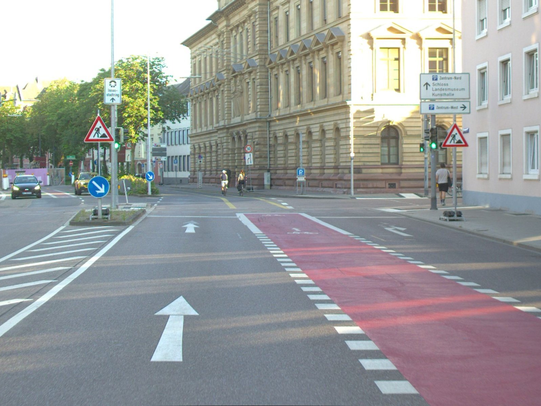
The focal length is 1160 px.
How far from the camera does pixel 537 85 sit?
38.6m

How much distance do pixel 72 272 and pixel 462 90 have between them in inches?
1152

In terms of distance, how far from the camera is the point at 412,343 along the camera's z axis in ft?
33.3

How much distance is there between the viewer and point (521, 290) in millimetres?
15056

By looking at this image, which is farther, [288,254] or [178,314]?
[288,254]

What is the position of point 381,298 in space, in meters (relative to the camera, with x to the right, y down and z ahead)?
(1.31, 1.11, 13.64)

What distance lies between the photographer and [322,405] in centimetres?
748

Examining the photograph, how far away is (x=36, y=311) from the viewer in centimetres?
1200

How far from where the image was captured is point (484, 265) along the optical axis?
19.0 metres

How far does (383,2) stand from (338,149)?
1049 centimetres

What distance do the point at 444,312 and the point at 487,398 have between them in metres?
4.64

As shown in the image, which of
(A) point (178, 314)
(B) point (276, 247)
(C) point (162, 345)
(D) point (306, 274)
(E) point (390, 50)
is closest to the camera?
(C) point (162, 345)

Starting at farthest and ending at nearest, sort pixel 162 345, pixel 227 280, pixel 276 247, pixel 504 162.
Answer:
pixel 504 162 > pixel 276 247 > pixel 227 280 > pixel 162 345

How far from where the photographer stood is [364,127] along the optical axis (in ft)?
237

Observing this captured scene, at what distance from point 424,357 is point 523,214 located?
27167mm

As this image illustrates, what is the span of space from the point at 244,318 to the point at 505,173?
32.5 meters

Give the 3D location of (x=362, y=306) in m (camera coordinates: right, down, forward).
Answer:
(1.02, 1.14, 12.90)

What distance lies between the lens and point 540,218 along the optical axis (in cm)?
3335

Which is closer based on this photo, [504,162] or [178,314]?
[178,314]

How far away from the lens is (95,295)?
1356cm

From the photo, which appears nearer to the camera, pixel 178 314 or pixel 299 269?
pixel 178 314

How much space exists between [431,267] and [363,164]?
5383 cm

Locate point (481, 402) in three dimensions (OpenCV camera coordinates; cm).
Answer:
(137, 129, 758)
